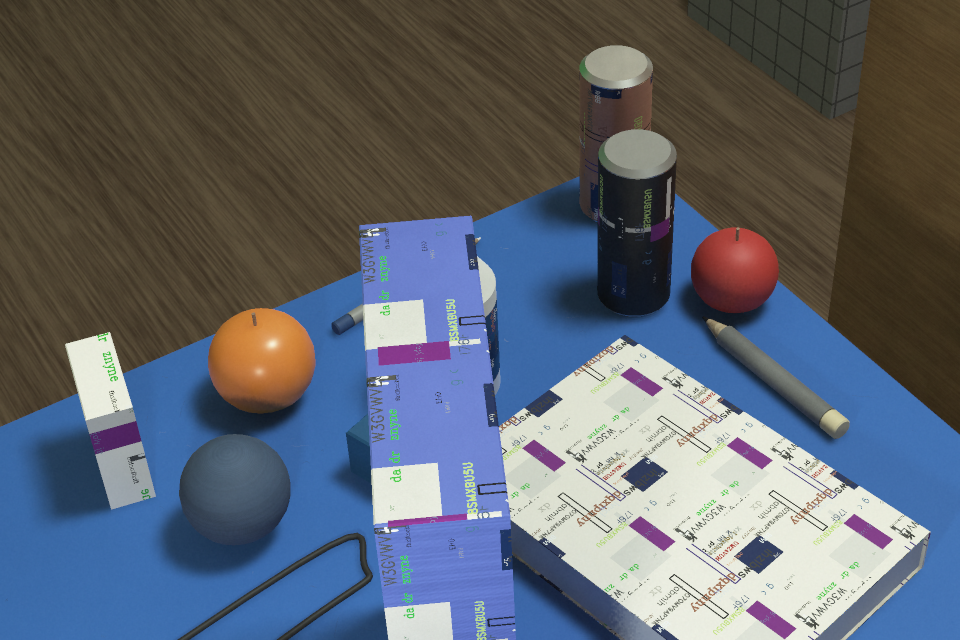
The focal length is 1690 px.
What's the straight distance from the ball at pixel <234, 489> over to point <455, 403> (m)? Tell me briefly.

Straight line: 0.33 metres.

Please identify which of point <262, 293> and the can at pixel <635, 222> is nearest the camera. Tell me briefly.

Closer: the can at pixel <635, 222>

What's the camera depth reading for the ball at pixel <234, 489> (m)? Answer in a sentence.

Its depth is about 1.03 metres.

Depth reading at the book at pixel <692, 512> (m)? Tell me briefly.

1.04 metres.

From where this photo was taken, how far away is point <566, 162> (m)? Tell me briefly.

Roughly 2.58 metres from the viewpoint.

